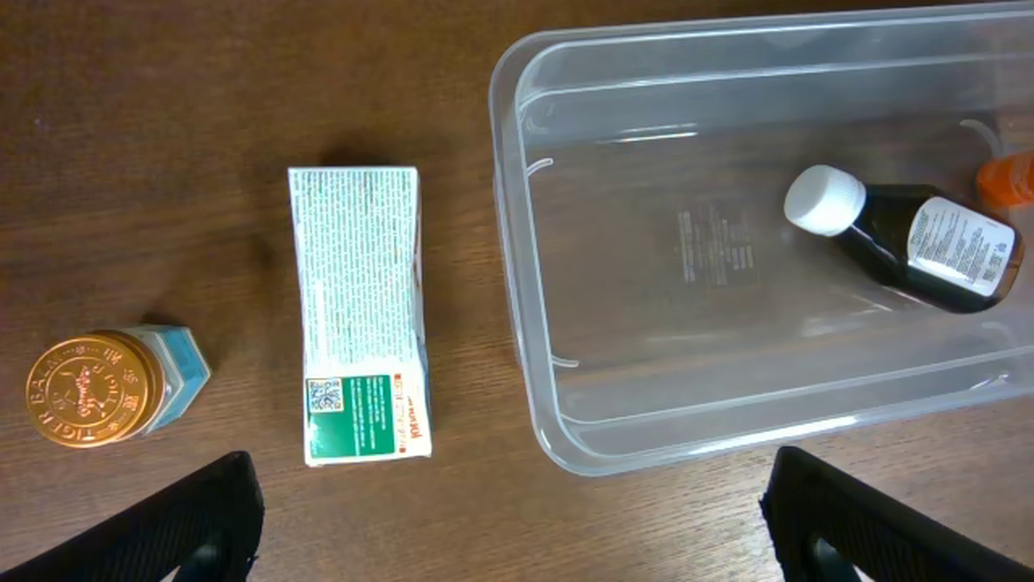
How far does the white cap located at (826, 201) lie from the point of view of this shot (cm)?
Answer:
24.3 cm.
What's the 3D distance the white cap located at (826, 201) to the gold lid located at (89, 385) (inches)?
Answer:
12.0 in.
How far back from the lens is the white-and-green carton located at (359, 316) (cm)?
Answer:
20.9 cm.
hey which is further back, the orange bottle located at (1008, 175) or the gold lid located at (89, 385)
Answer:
The orange bottle.
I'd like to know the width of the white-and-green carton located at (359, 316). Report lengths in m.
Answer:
0.047 m.
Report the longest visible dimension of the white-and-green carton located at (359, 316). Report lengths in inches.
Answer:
4.7 in.
